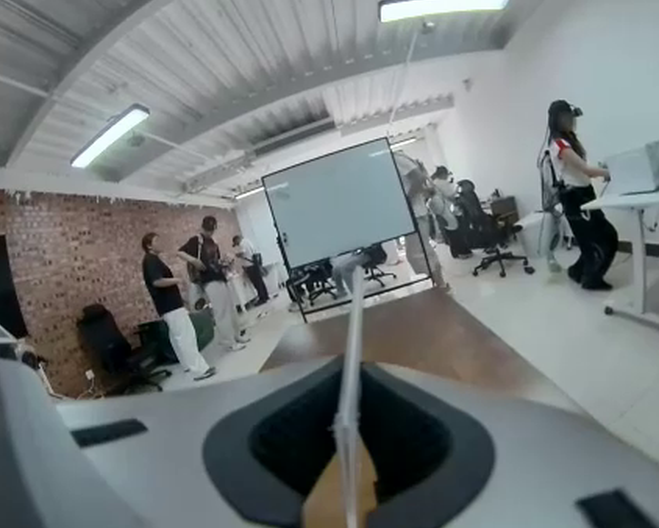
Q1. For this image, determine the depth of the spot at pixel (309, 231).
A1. 215.0 centimeters.

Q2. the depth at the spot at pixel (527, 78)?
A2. 178.4 centimeters.

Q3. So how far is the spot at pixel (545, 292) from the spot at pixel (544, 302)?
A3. 16.9 centimeters.

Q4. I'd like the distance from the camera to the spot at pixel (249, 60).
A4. 183.5 centimeters.

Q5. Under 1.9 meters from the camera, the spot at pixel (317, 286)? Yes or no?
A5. No.

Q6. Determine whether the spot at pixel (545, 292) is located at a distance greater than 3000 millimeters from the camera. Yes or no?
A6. No.

